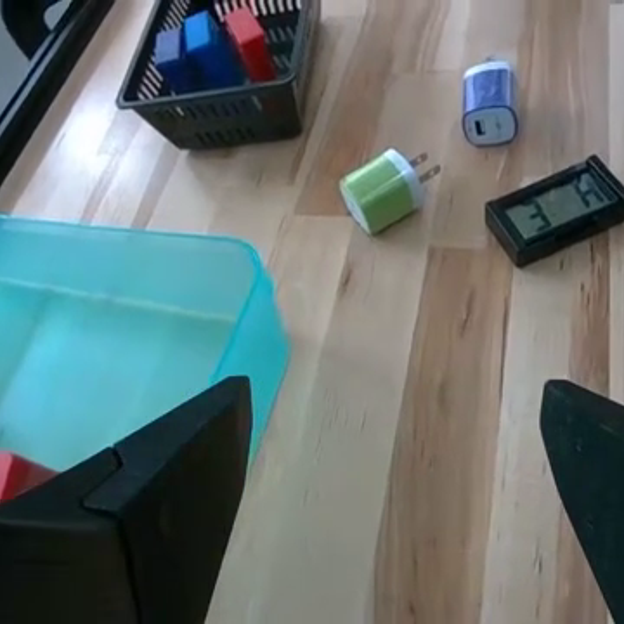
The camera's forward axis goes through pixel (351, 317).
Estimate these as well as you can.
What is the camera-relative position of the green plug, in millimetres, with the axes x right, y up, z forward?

(16, 66, 288)

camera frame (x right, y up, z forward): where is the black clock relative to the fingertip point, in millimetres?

(93, 72, 166)

